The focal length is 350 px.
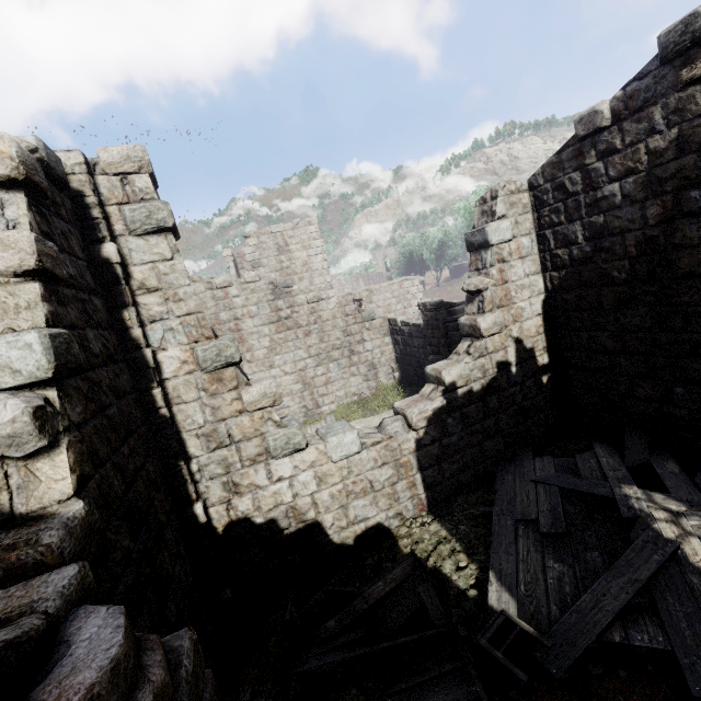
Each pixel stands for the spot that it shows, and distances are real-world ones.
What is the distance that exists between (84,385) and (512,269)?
8154mm

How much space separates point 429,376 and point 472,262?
294cm

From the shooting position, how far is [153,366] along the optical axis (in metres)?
5.50

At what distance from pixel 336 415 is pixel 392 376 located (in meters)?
3.67

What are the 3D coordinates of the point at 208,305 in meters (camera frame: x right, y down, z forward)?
(-5.88, -1.88, 14.52)

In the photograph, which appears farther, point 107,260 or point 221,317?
point 221,317

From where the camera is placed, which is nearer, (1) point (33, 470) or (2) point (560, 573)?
(1) point (33, 470)

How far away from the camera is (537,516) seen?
20.3ft

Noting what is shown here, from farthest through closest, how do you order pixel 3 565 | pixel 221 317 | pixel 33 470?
pixel 221 317 → pixel 33 470 → pixel 3 565

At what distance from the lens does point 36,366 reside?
2.89 metres

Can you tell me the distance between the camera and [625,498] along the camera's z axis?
5.89 metres

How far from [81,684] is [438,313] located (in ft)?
39.1

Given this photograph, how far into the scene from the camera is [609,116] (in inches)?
245

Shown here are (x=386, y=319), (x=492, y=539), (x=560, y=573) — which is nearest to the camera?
(x=560, y=573)

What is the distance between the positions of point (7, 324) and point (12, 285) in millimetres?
404

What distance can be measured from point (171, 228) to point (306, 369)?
10.7m

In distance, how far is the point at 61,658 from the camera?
5.20ft

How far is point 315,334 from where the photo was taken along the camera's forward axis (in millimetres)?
16047

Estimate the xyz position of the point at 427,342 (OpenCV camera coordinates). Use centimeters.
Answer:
(298, -32, 1351)

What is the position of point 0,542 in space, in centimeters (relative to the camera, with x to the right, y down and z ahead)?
(-237, 130, 237)

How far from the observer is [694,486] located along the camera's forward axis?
19.0 feet

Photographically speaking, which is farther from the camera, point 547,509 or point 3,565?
point 547,509

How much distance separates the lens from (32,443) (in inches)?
106
